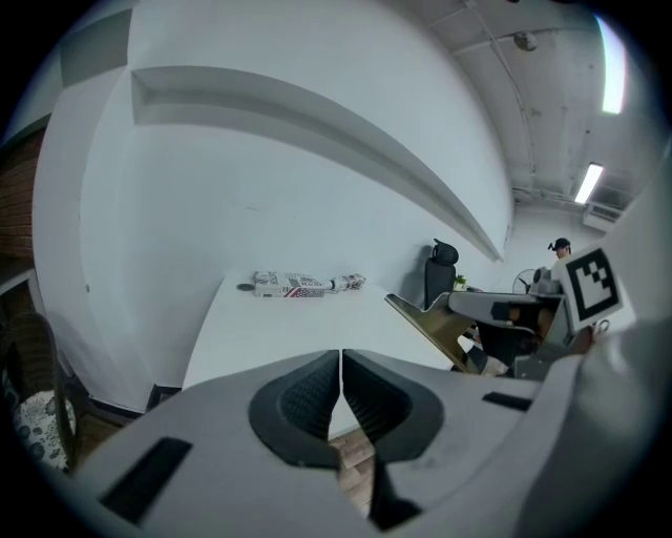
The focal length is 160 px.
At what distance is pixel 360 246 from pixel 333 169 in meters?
0.41

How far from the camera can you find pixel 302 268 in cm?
72.1

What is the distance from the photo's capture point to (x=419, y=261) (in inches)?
44.91

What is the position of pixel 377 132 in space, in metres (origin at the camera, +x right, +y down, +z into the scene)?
(0.176, -0.594, 0.553)

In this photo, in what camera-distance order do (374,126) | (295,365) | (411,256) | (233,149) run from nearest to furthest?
(295,365), (233,149), (374,126), (411,256)

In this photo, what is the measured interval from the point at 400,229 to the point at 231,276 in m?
0.95

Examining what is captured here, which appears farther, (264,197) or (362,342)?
(264,197)

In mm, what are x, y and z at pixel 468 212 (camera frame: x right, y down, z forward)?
(1165, -499, 1119)

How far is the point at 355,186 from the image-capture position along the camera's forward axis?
0.72 m

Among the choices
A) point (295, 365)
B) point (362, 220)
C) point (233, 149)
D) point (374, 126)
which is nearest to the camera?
point (295, 365)

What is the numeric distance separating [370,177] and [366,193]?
0.307ft

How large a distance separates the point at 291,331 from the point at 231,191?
21.35 inches

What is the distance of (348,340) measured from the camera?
385 mm

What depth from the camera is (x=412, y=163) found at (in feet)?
2.38

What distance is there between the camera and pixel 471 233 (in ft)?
5.18

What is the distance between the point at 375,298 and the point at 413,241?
581 mm

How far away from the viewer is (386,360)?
0.281 feet

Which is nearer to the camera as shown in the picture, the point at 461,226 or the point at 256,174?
the point at 256,174

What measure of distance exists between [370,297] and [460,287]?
1593mm

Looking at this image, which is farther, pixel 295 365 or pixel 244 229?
pixel 244 229

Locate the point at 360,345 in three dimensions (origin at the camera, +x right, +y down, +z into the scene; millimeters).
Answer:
(60, 193, 377)

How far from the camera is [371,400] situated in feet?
0.24

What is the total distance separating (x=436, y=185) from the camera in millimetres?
884
